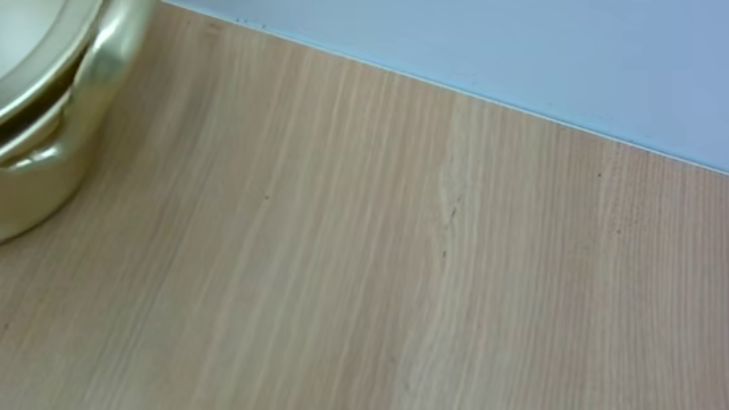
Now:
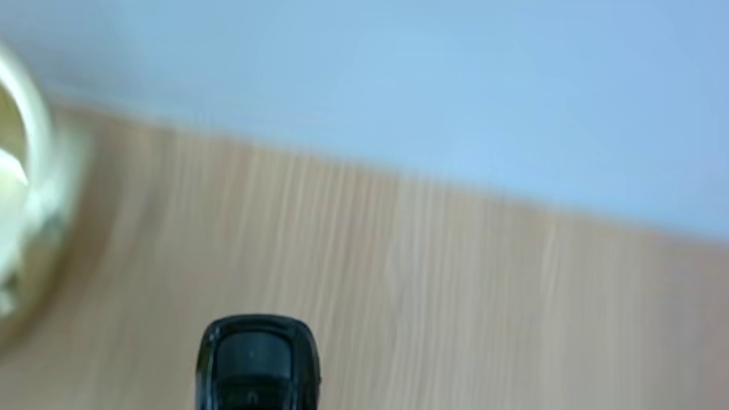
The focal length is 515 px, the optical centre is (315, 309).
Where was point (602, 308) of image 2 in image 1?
[661, 244]
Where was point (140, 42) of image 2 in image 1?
out of view
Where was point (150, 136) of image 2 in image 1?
[196, 30]
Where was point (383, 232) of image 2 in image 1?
[437, 147]
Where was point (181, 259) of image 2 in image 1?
[225, 156]
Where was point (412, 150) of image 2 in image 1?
[476, 60]
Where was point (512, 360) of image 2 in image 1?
[566, 287]
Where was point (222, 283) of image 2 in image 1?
[268, 184]
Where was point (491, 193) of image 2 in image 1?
[551, 119]
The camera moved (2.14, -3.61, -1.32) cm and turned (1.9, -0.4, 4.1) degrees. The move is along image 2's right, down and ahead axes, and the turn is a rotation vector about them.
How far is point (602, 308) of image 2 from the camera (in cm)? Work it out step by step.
Match in image 1: (661, 244)
Lens distortion: small
Without the rotation = (661, 244) rotated by (-1.9, 0.4, -4.1) degrees = (660, 236)
Shift in y = 236 - 308 = -72 px
Pixels from centre = 236 - 309 = -73 px
Depth = (focal length * move down - pixels from centre * move ahead) / shift = (515 * (-3.61) - (-73) * (-1.32)) / (-72) = (-1859.15 - 96.36) / (-72) = -1955.51 / (-72) = 27.2 cm
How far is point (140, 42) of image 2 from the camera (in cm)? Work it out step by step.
Match in image 1: out of view, so can't triangulate
Depth: about 23.6 cm
